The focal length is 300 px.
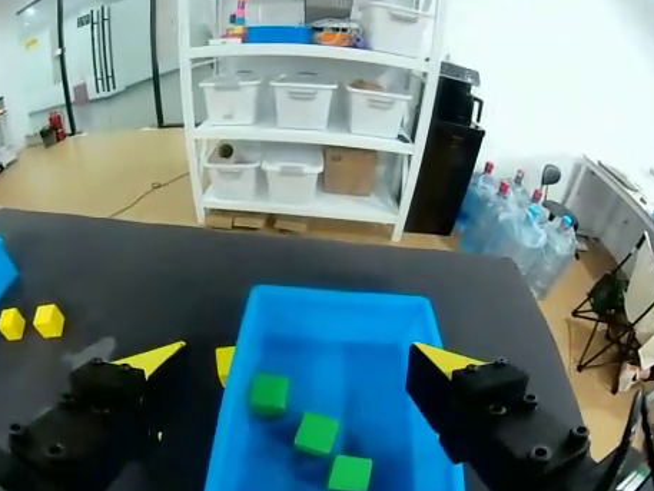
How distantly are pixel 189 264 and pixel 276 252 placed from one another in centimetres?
12.3

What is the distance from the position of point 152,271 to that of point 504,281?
51.8cm

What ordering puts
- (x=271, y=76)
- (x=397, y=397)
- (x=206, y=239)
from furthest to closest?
(x=271, y=76)
(x=206, y=239)
(x=397, y=397)

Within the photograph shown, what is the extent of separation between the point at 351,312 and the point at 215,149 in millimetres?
1422

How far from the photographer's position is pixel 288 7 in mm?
1291

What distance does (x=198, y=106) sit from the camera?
2.739 metres

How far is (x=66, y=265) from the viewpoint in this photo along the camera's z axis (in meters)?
0.339

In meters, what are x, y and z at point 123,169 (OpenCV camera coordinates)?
(-1.720, -0.648, 2.097)

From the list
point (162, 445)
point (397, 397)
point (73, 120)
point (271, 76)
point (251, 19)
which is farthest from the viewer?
point (73, 120)

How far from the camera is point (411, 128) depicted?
4.949 ft

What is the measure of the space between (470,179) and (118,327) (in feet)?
5.601

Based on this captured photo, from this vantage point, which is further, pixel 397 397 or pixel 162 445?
pixel 397 397

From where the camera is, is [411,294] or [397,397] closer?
[397,397]

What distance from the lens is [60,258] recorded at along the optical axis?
1.138 ft

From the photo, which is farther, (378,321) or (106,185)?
(106,185)

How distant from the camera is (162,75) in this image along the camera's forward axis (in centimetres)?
255.3

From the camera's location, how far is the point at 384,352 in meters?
0.303

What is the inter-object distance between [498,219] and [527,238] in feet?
0.633

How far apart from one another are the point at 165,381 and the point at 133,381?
18mm

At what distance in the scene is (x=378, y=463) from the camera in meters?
0.209

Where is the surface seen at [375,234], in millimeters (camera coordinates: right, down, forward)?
(281, -66, 1736)

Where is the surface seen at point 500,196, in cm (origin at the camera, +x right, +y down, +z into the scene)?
(94.5, -26.0, 144.1)

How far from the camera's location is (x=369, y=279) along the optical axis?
0.396m
